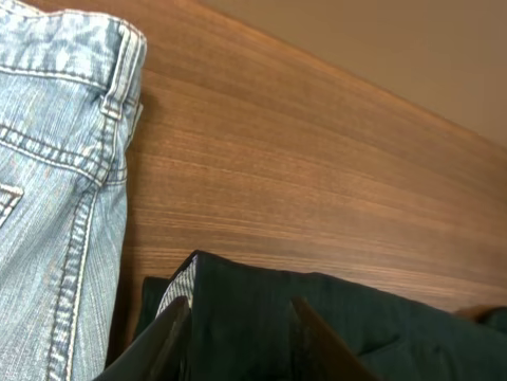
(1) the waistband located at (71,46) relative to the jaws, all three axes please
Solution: 8.6 centimeters left, then 6.2 centimeters up, then 11.5 centimeters forward
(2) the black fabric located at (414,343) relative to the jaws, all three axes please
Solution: 13.8 centimeters right, then 15.6 centimeters down, then 12.0 centimeters forward
